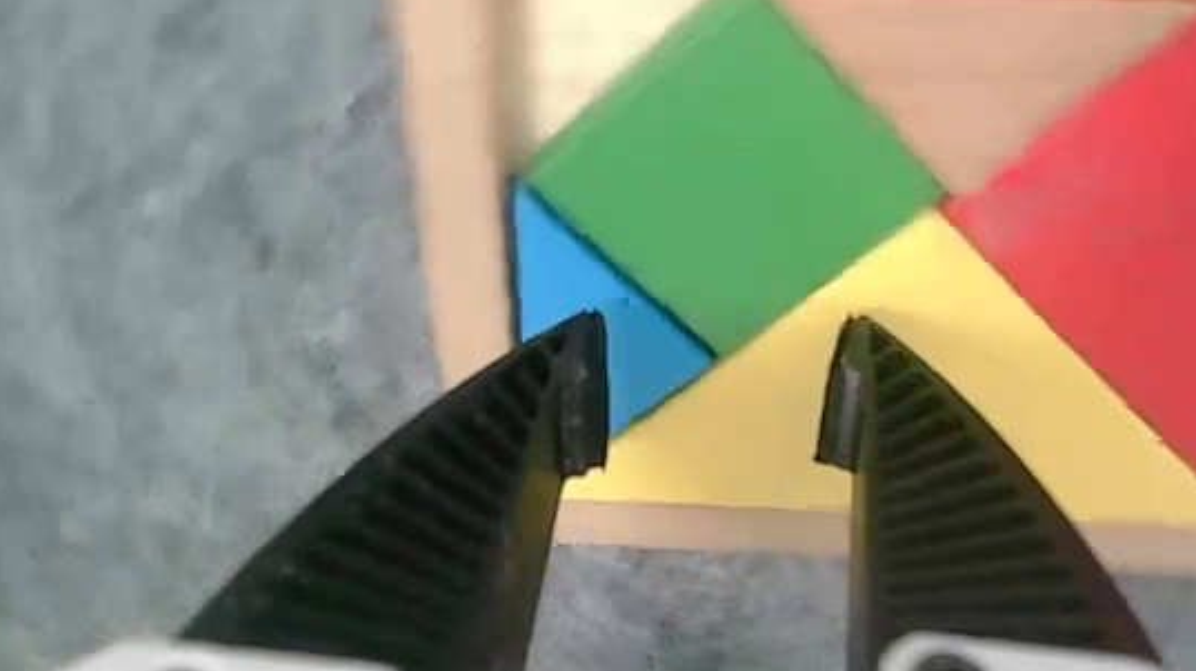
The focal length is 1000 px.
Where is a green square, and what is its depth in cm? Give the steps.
Position in the image: (732, 169)
Edges: (630, 273), (842, 80)
Apparent size = sqrt((842 - 630)**2 + (273 - 80)**2) = 287 px
True size ~ 3.6 cm
Distance from the camera = focal length * true size / apparent size = 1000 * 3.6 / 287 = 12.5 cm
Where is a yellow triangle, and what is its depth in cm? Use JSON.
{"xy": [732, 441], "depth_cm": 13.8}
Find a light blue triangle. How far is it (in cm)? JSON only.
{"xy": [563, 274], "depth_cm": 12.7}
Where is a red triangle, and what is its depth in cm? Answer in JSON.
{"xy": [1181, 223], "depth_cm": 11.9}
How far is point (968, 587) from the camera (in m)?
0.085
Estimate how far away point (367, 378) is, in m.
0.148
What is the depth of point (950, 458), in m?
0.101
